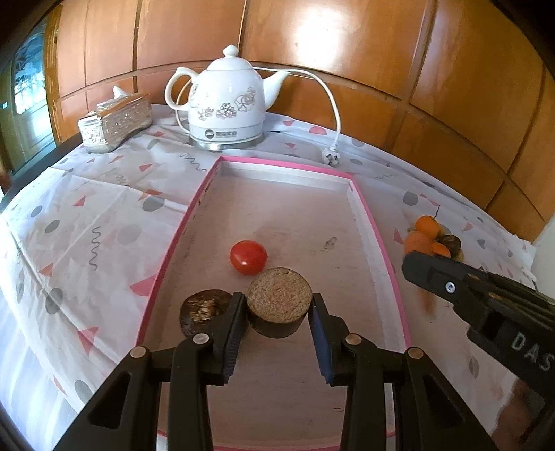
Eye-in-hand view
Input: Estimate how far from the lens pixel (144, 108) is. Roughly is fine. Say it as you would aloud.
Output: Thirty-seven centimetres.
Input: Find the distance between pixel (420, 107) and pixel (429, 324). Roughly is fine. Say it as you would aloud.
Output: Forty-four centimetres.
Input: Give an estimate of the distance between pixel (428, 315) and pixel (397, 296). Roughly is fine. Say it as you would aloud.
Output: Eight centimetres.
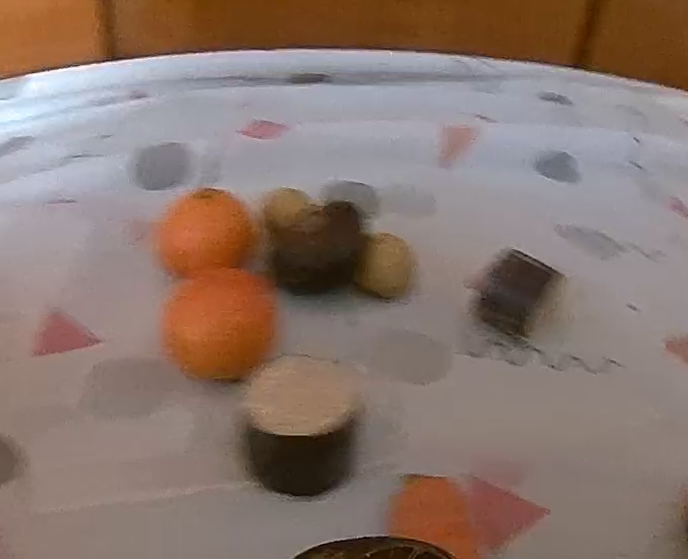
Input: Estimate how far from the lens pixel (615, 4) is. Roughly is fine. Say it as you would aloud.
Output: Forty-nine centimetres.
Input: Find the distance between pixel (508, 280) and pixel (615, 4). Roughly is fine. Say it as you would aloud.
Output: Forty centimetres.
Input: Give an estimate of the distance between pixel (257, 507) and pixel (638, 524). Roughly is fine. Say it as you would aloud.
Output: Twelve centimetres.
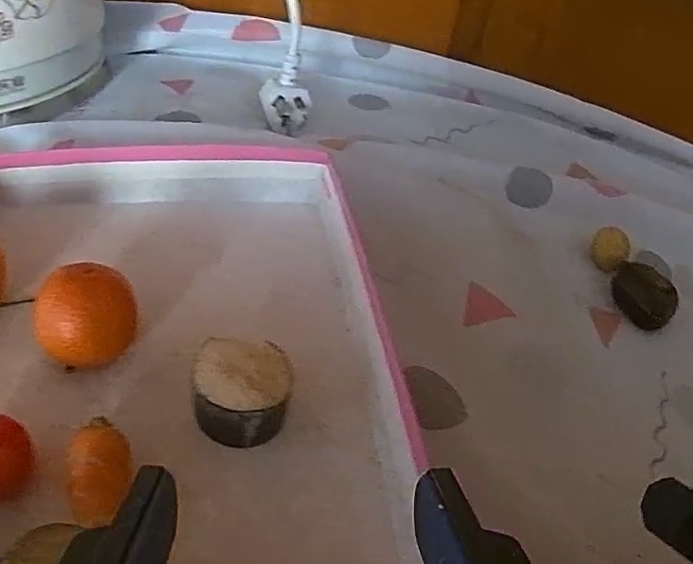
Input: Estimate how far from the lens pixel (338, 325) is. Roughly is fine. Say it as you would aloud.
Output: Twenty-four centimetres.
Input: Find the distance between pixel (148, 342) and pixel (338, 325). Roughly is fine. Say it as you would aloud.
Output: Eight centimetres.
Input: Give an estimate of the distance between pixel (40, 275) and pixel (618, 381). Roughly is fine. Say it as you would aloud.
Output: Twenty-seven centimetres.
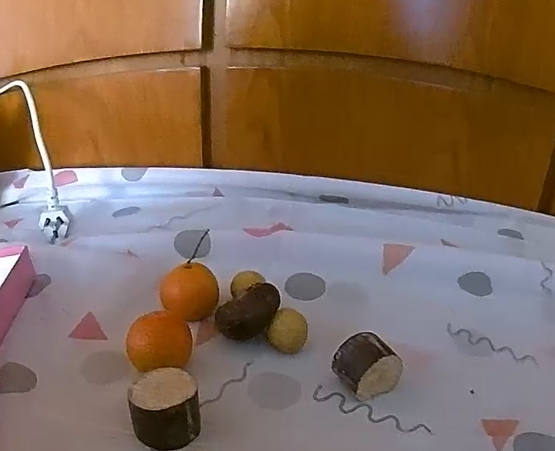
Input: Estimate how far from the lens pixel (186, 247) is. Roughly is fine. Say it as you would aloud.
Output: Thirty-nine centimetres.
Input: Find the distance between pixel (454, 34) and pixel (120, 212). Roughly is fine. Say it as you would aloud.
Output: Thirty-nine centimetres.
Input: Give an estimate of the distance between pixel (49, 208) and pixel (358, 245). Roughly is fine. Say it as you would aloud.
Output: Twenty-nine centimetres.
